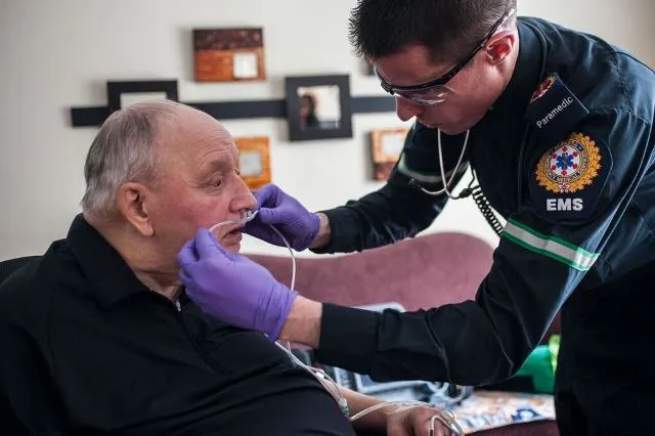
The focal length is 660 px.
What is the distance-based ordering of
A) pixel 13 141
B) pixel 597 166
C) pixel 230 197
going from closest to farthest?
pixel 597 166, pixel 230 197, pixel 13 141

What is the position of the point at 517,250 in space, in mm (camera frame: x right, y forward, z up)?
(358, 1245, -61)

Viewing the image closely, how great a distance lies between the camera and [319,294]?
261 centimetres

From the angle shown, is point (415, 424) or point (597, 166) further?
point (415, 424)

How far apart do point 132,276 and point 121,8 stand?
176 cm

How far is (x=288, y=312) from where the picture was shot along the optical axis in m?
1.19

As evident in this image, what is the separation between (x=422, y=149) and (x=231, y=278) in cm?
77

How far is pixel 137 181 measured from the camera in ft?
4.41

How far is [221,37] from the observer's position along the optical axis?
109 inches

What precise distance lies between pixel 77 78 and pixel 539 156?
2.05 m

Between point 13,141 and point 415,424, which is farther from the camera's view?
point 13,141

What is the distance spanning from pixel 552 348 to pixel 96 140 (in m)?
1.95

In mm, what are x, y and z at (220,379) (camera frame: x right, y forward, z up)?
(-216, 1333, -325)

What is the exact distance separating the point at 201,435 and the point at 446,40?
88 cm

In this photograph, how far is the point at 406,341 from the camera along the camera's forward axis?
3.98 ft

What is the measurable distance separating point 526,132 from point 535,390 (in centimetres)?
150

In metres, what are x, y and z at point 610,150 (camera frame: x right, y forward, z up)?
(0.52, 1.21, 0.12)

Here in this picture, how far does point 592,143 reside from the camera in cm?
122

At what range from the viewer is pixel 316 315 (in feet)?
3.97

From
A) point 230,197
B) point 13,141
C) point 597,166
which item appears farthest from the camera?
point 13,141

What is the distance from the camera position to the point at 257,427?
1.26 meters

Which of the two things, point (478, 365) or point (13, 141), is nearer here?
point (478, 365)

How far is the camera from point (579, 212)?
1.20 m
